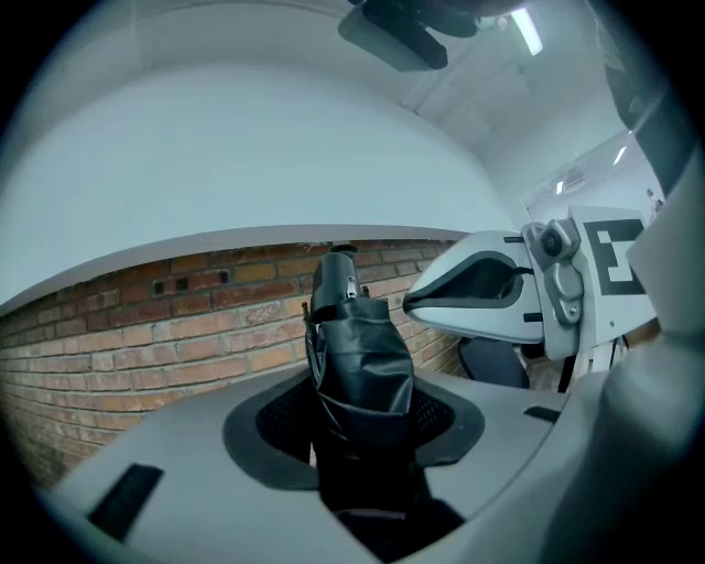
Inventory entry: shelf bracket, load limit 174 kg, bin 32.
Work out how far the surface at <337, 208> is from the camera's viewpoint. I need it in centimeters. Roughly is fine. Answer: 39 cm
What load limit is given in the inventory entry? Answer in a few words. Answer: 174 kg
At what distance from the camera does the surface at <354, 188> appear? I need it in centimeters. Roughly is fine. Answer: 43 cm
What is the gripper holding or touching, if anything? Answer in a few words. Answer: A black folded umbrella
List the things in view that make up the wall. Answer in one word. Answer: Bricks
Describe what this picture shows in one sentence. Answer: A wide-angle view from a gripper shows what looks like a black folded umbrella in front of a brick wall, with a white surface above and another pale gripper part on the right.
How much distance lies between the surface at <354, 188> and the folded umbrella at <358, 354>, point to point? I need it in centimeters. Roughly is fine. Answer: 47 cm
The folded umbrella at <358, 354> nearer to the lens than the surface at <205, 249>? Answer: yes
